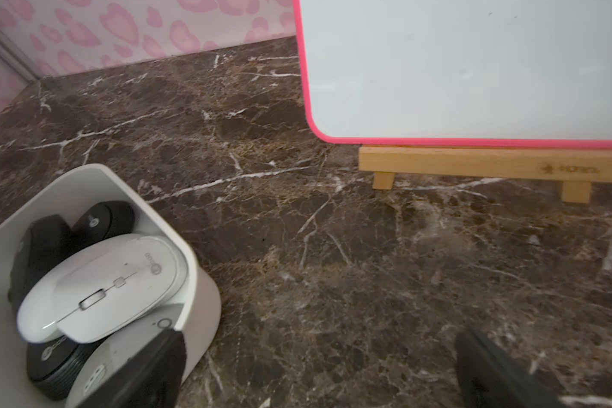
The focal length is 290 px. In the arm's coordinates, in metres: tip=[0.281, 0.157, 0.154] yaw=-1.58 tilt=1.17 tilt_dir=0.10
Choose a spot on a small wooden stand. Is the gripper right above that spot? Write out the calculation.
Small wooden stand: at (577, 167)
Spot straight below the gripper: (364, 394)
Error right in the picture ≈ 0.167 m
Error up in the picture ≈ 0.116 m
Picture right, in the arm's axes = (cos(yaw), sin(yaw)) = (cos(-1.58), sin(-1.58)) = (-0.009, -1.000)
Picture up, in the arm's axes = (-sin(yaw), cos(yaw)) = (1.000, -0.009)
Move = error right × picture right + error up × picture up = 0.167 × (-0.009, -1.000) + 0.116 × (1.000, -0.009) = (0.114, -0.168) m
New position = tip + move = (0.281, 0.157) + (0.114, -0.168) = (0.395, -0.011) m
Distance to move = √(0.114² + (-0.168)²) = 0.203 m
Lined up (within 0.02 m)? 0.203 ≥ 0.02, so no
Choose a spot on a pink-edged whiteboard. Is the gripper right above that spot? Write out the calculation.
Pink-edged whiteboard: at (491, 33)
Spot straight below the gripper: (364, 394)
Error right in the picture ≈ 0.118 m
Error up in the picture ≈ 0.178 m
Picture right, in the arm's axes = (cos(yaw), sin(yaw)) = (cos(-1.58), sin(-1.58)) = (-0.009, -1.000)
Picture up, in the arm's axes = (-sin(yaw), cos(yaw)) = (1.000, -0.009)
Move = error right × picture right + error up × picture up = 0.118 × (-0.009, -1.000) + 0.178 × (1.000, -0.009) = (0.177, -0.120) m
New position = tip + move = (0.281, 0.157) + (0.177, -0.120) = (0.458, 0.037) m
Distance to move = √(0.177² + (-0.120)²) = 0.214 m
Lined up (within 0.02 m)? 0.214 ≥ 0.02, so no
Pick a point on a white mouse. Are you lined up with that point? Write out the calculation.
White mouse: at (105, 287)
Spot straight below the gripper: (364, 394)
Error right in the picture ≈ -0.196 m
Error up in the picture ≈ 0.061 m
Picture right, in the arm's axes = (cos(yaw), sin(yaw)) = (cos(-1.58), sin(-1.58)) = (-0.009, -1.000)
Picture up, in the arm's axes = (-sin(yaw), cos(yaw)) = (1.000, -0.009)
Move = error right × picture right + error up × picture up = -0.196 × (-0.009, -1.000) + 0.061 × (1.000, -0.009) = (0.063, 0.195) m
New position = tip + move = (0.281, 0.157) + (0.063, 0.195) = (0.344, 0.352) m
Distance to move = √(0.063² + 0.195²) = 0.205 m
Lined up (within 0.02 m)? 0.205 ≥ 0.02, so no
